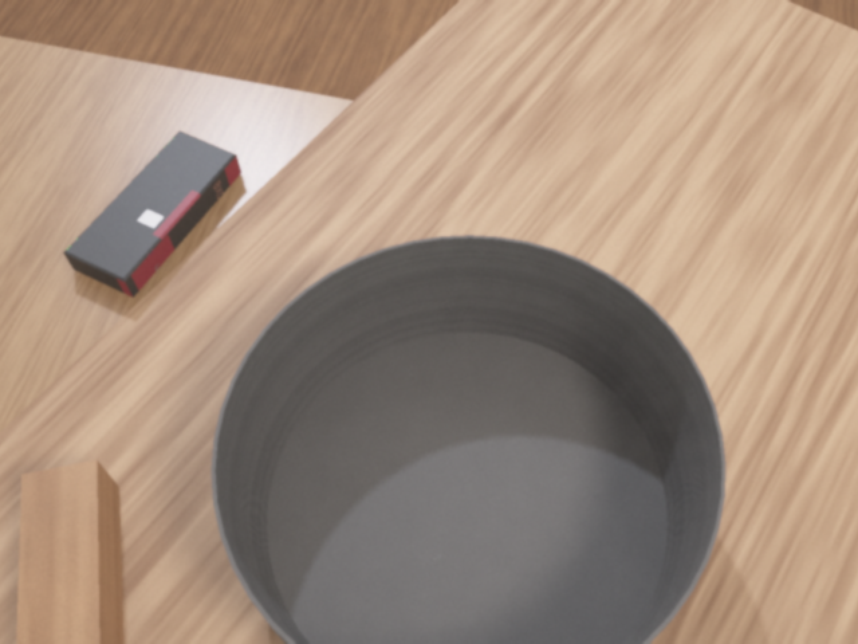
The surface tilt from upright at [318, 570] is 90°.
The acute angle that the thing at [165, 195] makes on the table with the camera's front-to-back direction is 30°.
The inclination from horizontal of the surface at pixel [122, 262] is 0°.
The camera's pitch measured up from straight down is 32°.
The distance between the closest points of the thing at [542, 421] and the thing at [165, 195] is 8.1 centimeters.
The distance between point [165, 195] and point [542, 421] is 17.2 centimeters.
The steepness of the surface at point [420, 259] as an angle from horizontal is 89°.
